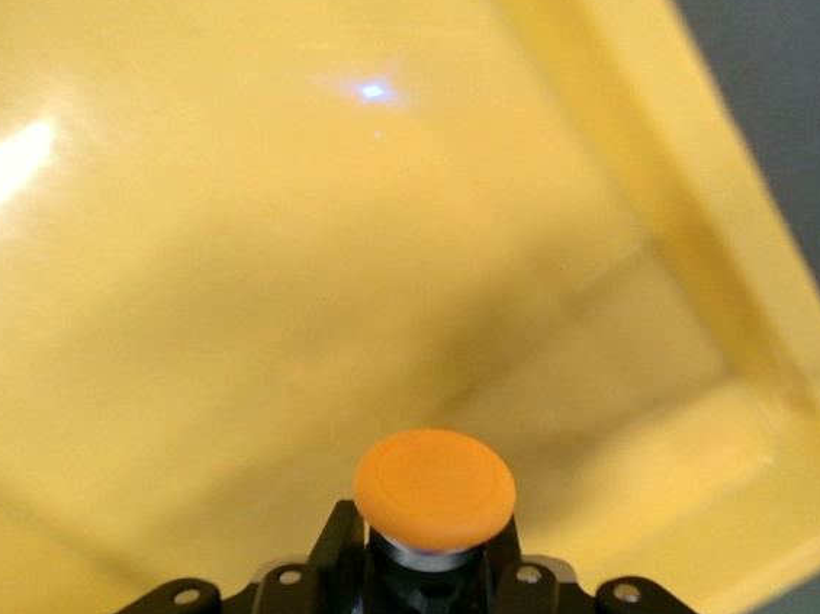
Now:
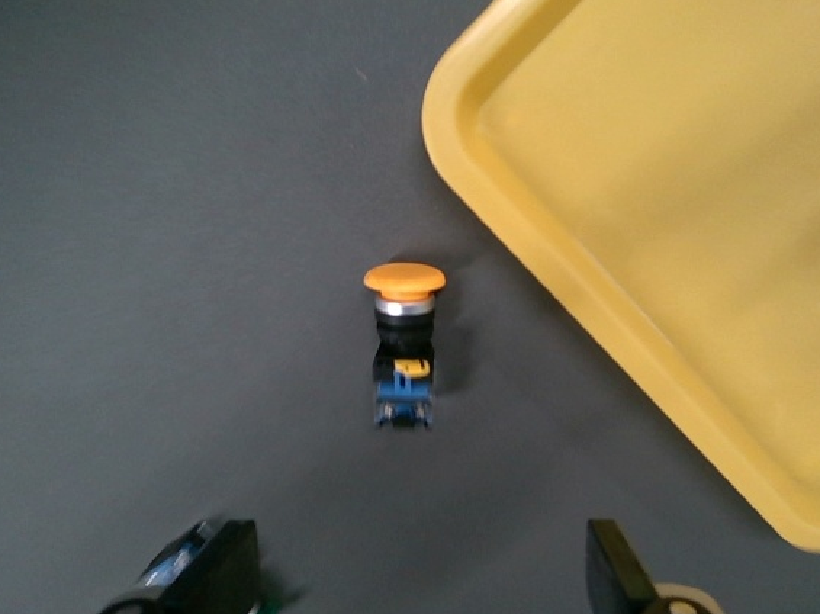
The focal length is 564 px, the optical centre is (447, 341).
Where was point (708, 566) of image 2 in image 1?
out of view
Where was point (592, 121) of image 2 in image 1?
out of view
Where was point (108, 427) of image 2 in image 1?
out of view
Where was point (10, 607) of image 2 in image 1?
out of view
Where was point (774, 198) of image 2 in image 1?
[220, 387]
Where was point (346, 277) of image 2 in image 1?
out of view
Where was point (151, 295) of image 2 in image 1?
out of view
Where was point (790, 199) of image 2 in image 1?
[246, 390]
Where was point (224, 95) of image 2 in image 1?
out of view
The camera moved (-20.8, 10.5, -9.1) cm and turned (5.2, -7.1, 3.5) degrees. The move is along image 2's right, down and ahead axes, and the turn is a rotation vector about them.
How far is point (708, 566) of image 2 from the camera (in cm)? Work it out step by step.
Same point in image 1: out of view, so can't triangulate
Depth ≈ 34.5 cm
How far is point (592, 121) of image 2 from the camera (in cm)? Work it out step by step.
Same point in image 1: out of view, so can't triangulate
Depth ≈ 26.3 cm
